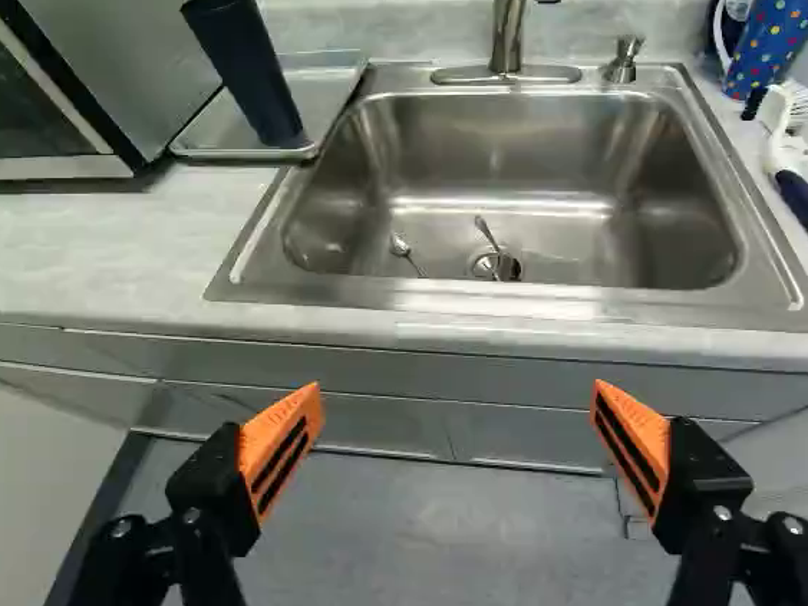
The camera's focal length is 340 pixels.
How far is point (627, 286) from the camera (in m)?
0.594
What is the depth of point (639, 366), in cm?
34.7
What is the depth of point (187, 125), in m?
0.521
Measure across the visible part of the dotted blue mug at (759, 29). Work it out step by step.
Physical span ≈ 13.3 cm
Opposite edges: (716, 7), (798, 50)
Span in the image = √((798 - 716)² + (50 - 7)²) = 93 px
